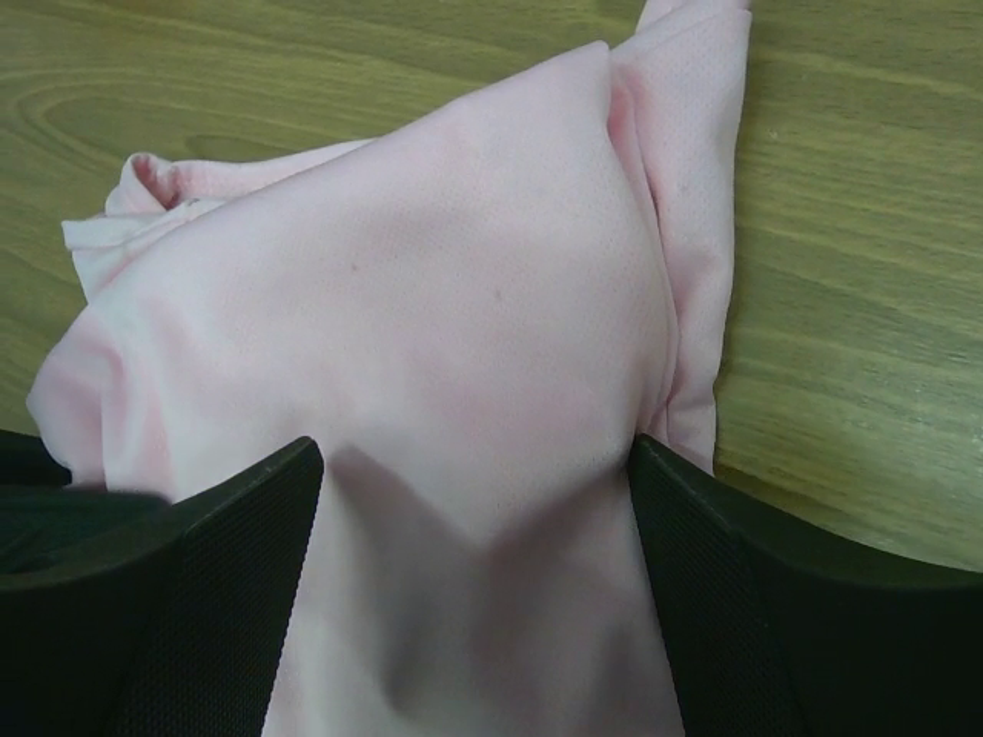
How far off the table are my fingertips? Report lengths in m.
0.022m.
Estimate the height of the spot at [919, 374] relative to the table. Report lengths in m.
0.000m.
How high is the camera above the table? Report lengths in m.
0.157m.
